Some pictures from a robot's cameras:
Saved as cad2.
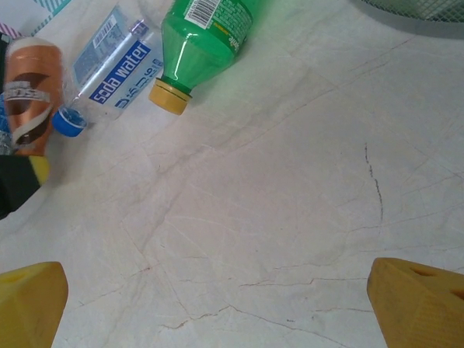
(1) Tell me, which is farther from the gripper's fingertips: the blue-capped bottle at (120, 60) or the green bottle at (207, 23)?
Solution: blue-capped bottle
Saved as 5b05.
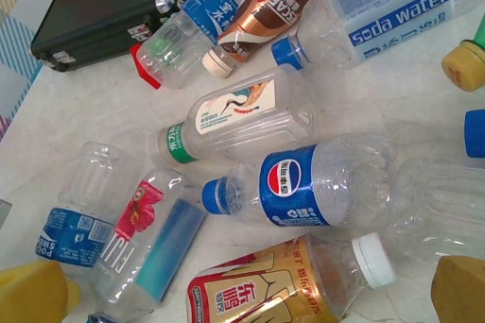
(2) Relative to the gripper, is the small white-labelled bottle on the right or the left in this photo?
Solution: right
